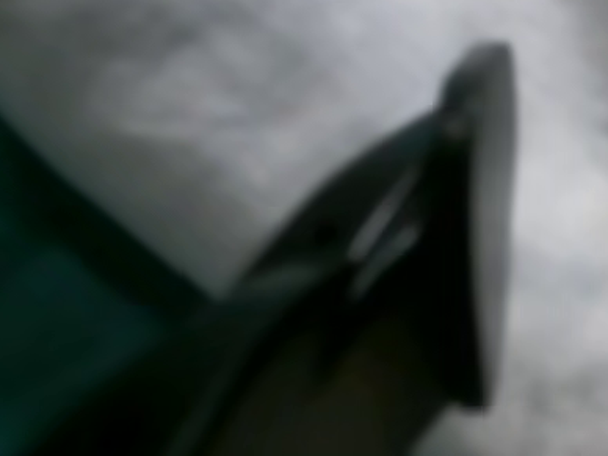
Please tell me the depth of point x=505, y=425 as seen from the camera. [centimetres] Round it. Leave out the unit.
17

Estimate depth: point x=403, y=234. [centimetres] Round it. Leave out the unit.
9

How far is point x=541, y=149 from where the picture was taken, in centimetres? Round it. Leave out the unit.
18

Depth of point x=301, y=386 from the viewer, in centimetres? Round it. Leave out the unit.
8

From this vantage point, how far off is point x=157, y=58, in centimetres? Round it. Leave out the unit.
16

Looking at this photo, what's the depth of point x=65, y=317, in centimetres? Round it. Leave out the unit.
18

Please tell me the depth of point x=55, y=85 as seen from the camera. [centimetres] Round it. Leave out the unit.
16

